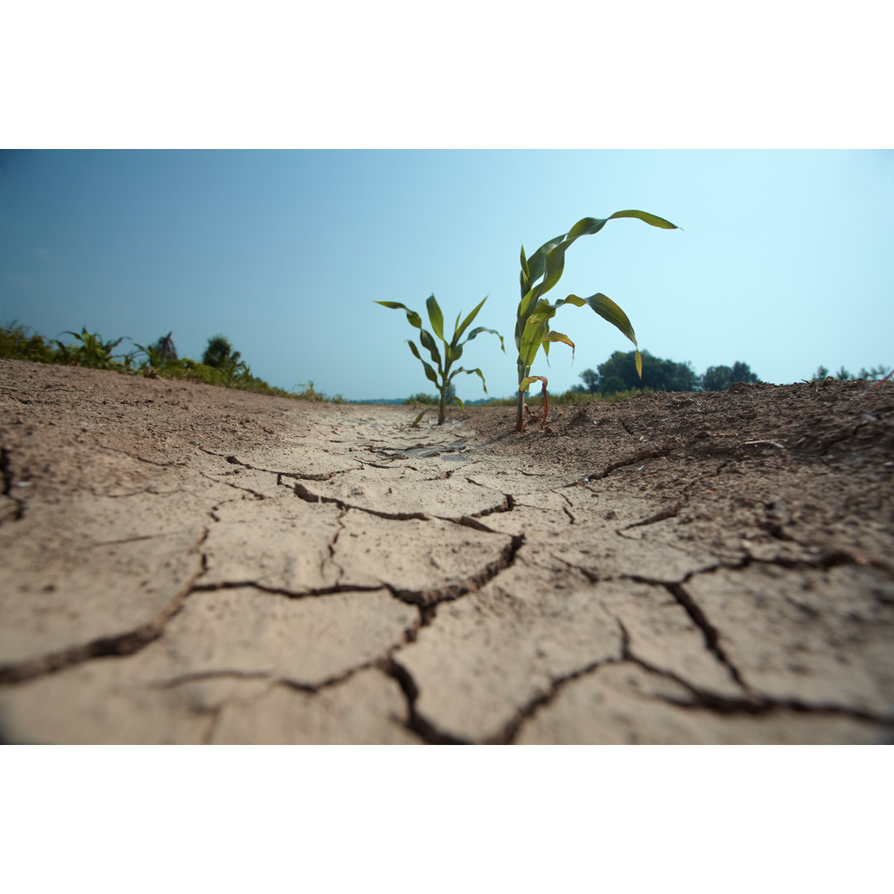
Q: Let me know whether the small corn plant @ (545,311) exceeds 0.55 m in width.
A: no
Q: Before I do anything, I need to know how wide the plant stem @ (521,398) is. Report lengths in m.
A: 0.012 m
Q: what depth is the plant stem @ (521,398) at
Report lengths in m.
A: 1.078 m
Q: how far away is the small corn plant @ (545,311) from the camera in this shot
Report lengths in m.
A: 0.950 m
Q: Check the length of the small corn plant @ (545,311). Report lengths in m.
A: 0.494 m
